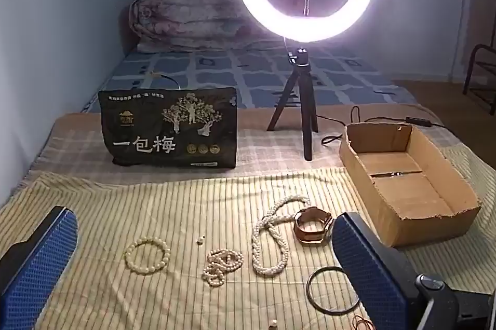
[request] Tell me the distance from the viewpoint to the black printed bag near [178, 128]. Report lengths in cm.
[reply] 54.6cm
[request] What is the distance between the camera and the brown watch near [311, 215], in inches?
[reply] 17.2in
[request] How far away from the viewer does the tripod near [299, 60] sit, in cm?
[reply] 56.6cm
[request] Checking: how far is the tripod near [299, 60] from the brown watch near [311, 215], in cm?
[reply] 28.2cm
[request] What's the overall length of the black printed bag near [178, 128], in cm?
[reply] 23.7cm
